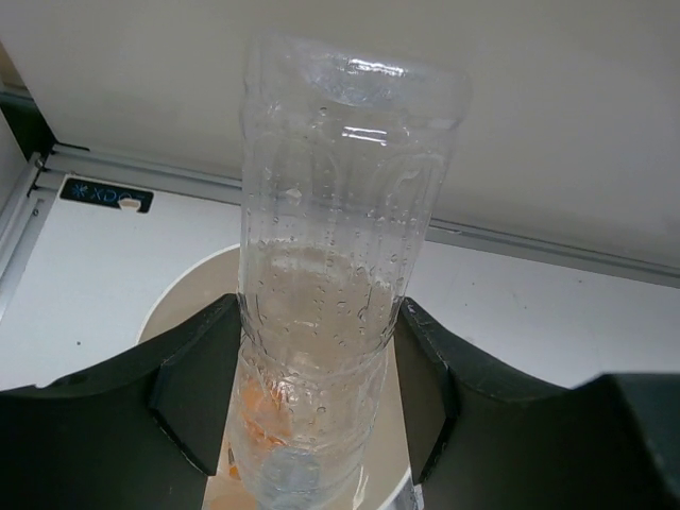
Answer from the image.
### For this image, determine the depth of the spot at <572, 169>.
0.515 meters

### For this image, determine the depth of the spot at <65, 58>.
0.436 meters

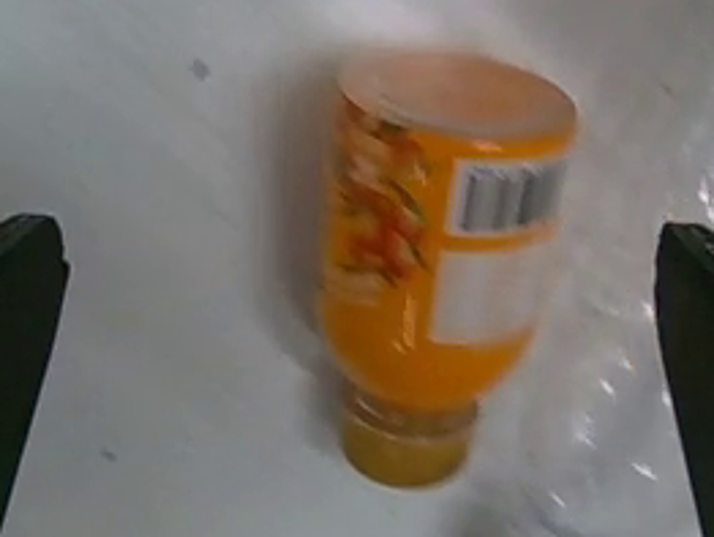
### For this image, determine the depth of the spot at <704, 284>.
0.126 meters

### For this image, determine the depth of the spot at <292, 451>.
0.351 meters

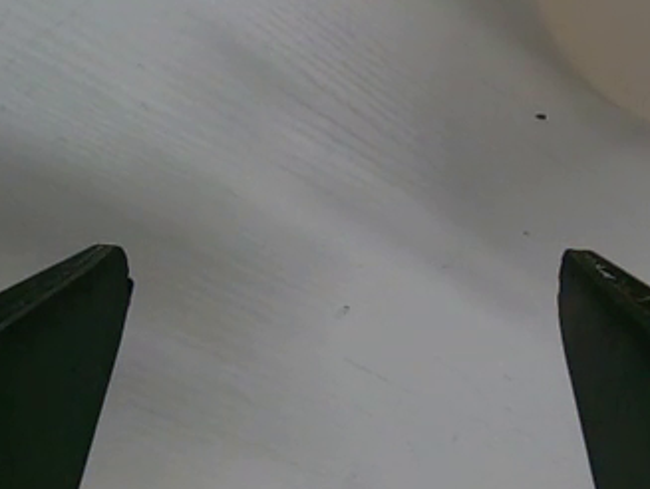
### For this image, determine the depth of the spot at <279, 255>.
0.264 meters

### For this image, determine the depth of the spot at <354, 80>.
0.251 meters

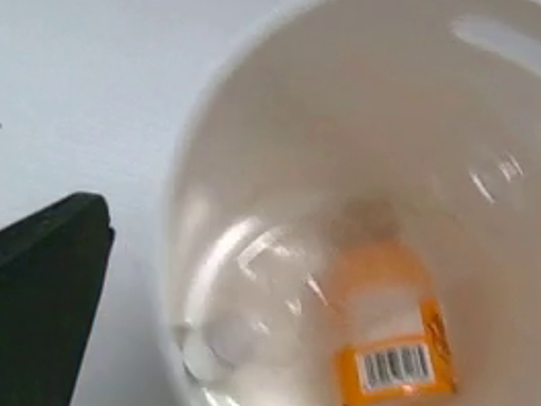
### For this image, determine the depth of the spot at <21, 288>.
0.120 meters

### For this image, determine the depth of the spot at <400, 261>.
0.425 meters

